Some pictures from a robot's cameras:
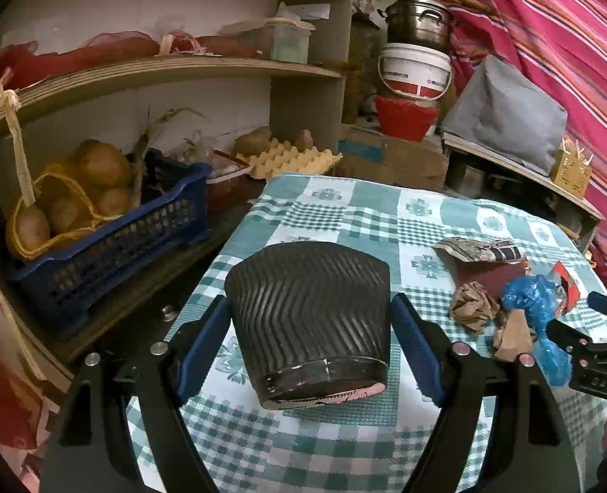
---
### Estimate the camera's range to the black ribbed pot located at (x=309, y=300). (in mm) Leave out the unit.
95

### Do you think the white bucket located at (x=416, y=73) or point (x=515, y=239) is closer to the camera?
point (x=515, y=239)

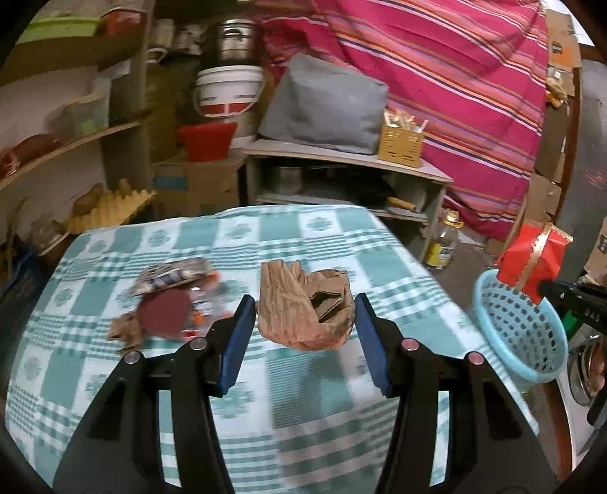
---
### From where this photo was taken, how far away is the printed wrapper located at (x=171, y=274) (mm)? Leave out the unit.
247

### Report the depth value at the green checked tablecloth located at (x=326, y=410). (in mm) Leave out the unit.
180

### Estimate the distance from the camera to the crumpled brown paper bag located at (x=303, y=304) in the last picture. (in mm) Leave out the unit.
101

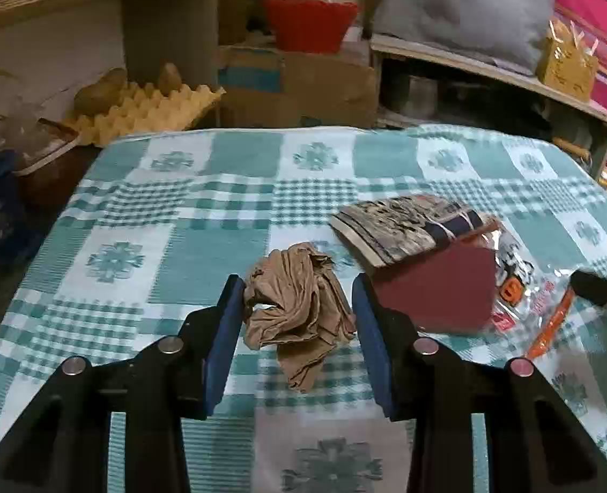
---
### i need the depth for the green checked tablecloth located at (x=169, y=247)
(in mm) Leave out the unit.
245

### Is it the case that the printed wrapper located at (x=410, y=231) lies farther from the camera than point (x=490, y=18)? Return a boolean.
False

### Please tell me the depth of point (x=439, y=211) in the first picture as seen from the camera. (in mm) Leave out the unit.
393

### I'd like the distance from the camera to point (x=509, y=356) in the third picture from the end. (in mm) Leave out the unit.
149

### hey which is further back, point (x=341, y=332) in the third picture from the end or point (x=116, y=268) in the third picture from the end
point (x=116, y=268) in the third picture from the end

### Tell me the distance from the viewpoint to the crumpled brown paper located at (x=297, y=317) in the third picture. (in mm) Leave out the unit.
114

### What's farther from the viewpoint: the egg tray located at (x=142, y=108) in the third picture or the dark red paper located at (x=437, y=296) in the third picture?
egg tray

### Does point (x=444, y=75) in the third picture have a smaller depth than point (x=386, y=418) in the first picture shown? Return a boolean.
False

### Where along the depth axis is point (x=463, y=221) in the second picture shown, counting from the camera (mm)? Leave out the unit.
1256

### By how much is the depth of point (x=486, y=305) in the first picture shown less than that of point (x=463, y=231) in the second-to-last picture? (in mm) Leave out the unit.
1155

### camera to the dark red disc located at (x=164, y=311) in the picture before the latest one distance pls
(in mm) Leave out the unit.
233

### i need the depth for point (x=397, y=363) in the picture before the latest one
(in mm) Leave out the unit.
67

